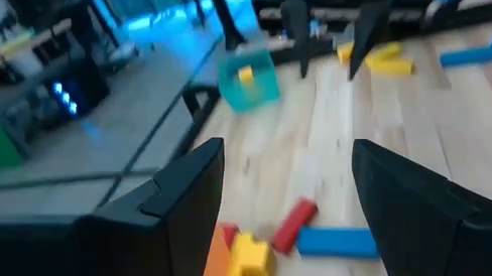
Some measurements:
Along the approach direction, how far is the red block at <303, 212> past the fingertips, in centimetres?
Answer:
25.2
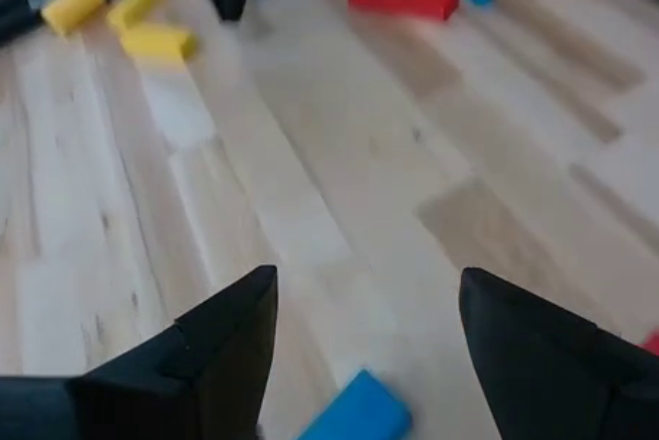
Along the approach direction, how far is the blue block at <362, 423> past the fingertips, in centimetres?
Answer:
6.1
